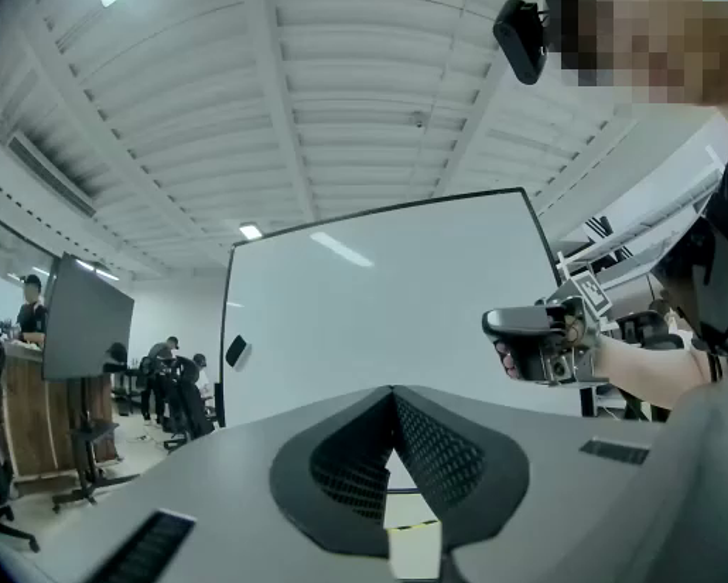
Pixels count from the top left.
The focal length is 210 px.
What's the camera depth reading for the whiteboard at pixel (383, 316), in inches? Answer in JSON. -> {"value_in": 24.3}
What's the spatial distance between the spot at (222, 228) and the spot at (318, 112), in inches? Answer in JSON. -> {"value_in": 87.9}
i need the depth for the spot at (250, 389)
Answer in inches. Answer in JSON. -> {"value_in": 26.5}
